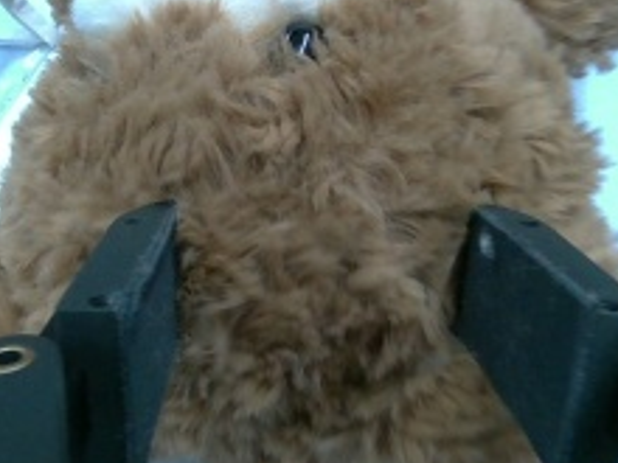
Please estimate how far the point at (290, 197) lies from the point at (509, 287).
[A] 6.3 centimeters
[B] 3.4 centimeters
B
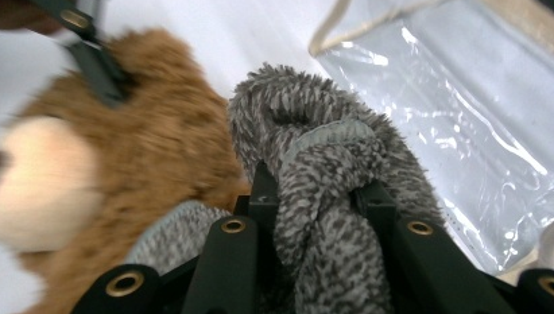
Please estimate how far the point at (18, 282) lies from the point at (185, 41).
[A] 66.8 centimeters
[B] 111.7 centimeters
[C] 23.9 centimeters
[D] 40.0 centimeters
C
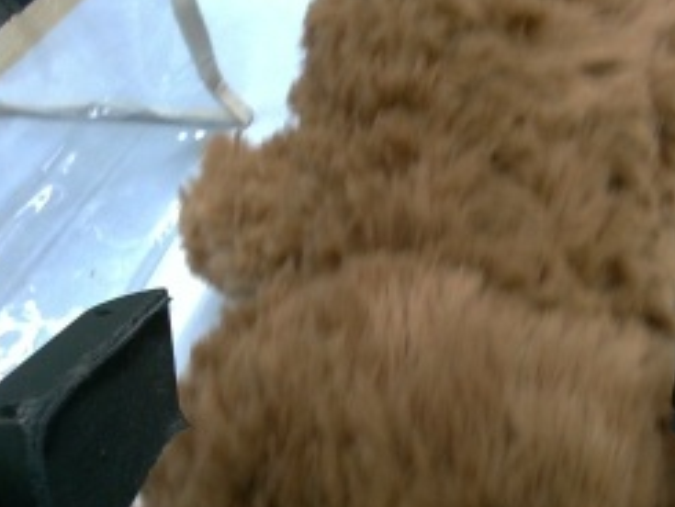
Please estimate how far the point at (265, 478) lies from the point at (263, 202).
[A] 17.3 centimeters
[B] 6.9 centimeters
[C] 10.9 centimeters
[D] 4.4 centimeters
B
